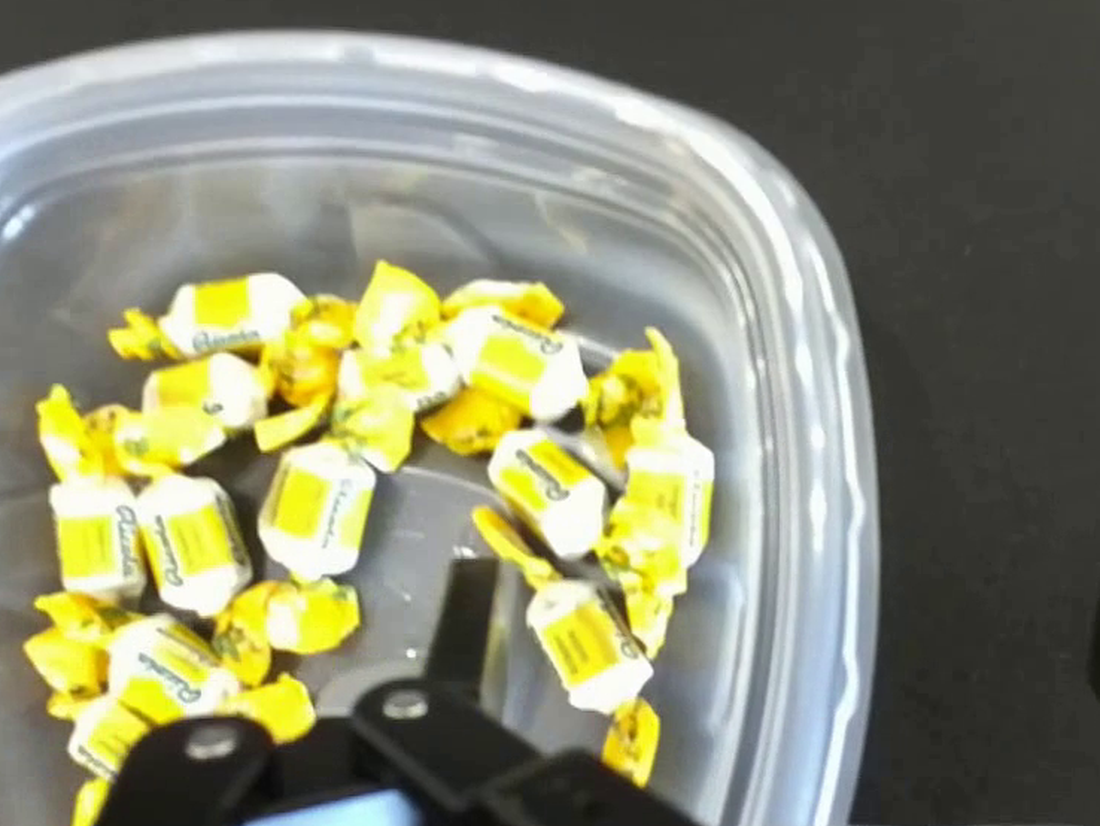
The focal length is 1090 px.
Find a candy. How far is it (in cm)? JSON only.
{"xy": [544, 482], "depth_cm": 19.2}
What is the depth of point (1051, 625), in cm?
19.0
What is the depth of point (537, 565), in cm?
19.3
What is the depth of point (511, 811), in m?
0.091
